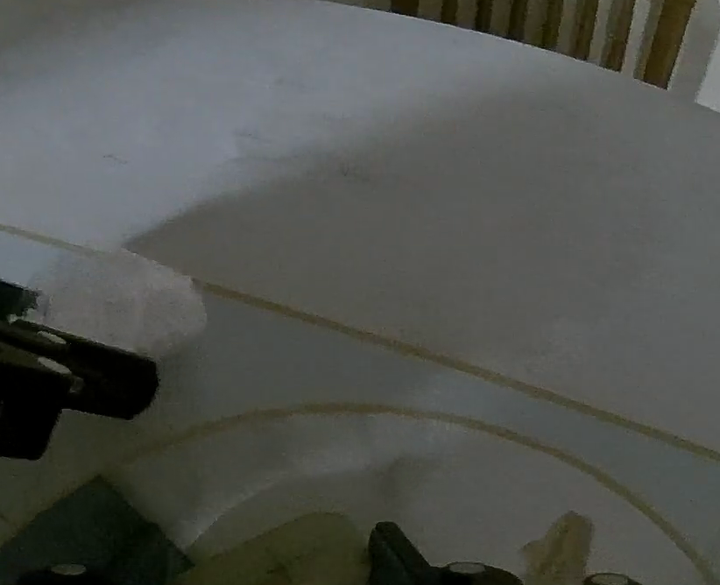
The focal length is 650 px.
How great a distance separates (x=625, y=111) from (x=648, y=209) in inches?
4.15

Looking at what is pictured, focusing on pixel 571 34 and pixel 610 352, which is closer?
pixel 610 352

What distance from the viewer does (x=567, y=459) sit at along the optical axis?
0.637ft

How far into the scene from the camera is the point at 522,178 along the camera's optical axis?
0.997 ft

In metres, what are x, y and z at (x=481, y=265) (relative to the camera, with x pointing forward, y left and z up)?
(0.256, -0.048, 0.011)

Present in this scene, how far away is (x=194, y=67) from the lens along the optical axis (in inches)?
14.67

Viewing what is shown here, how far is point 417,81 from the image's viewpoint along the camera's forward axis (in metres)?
0.370

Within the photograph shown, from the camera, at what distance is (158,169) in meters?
0.292

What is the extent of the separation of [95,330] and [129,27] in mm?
330

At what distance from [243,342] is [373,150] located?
13.4cm

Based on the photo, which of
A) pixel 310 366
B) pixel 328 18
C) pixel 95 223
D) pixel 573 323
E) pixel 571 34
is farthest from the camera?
pixel 571 34

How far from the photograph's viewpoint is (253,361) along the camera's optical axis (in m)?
0.212

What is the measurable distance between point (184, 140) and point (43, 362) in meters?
0.219

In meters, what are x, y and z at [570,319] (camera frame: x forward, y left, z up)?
(0.238, -0.079, -0.008)

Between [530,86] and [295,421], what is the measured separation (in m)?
0.276

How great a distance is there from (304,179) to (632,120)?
211mm

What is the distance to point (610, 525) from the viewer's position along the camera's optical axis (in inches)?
7.01

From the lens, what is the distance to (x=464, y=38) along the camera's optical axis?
422 millimetres

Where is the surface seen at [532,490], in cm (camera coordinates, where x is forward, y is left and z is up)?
(18.5, -5.3, -5.7)

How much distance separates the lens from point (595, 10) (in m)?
0.896

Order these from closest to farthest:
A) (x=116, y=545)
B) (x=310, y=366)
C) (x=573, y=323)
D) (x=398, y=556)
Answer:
(x=398, y=556) → (x=116, y=545) → (x=310, y=366) → (x=573, y=323)

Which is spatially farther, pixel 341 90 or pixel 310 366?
pixel 341 90
